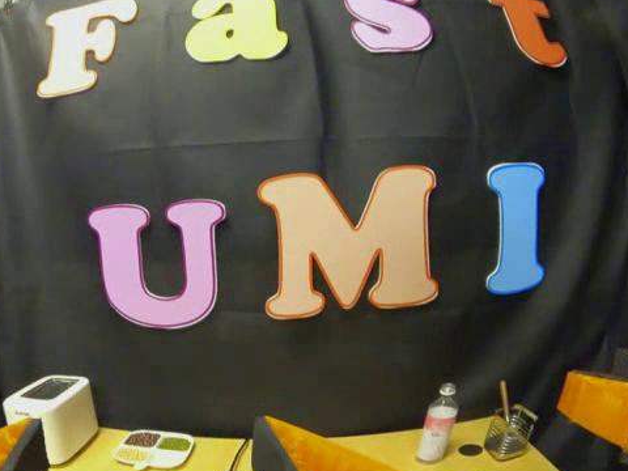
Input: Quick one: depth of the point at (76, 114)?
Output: 82.3 cm.
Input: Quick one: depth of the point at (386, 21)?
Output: 83.0 cm.
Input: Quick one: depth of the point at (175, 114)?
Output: 82.1 cm.
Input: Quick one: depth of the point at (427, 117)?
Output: 83.3 cm.
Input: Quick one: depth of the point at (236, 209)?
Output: 80.7 cm.
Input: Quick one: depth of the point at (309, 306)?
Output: 81.4 cm.
